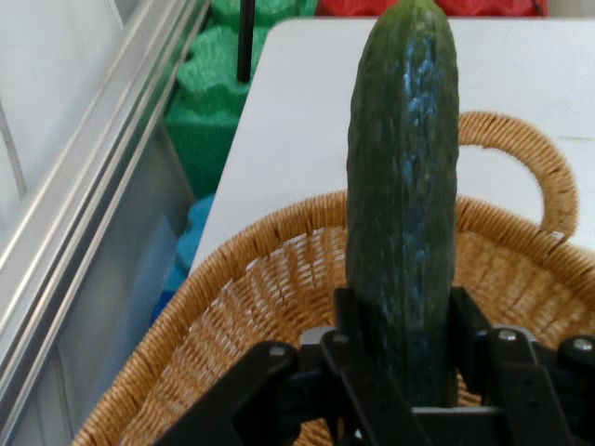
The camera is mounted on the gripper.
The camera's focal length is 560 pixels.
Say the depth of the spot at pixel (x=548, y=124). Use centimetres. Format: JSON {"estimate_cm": 48.7}
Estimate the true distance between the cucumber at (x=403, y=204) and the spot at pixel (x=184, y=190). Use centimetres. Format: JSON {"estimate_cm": 78.5}
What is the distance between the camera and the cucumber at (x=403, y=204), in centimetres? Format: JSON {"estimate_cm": 15.2}
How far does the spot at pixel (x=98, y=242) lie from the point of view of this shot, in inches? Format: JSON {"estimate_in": 21.4}
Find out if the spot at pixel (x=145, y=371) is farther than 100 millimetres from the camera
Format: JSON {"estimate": true}
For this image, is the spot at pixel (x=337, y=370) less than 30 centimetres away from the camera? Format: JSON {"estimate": true}
